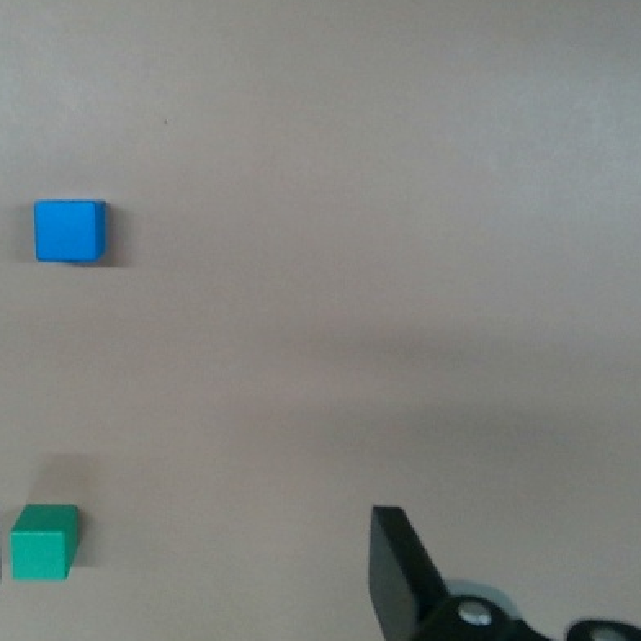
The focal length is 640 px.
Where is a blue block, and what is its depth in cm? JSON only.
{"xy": [71, 224], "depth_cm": 51.6}
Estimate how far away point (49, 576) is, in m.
0.574
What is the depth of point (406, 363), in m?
0.598
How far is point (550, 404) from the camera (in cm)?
60.9
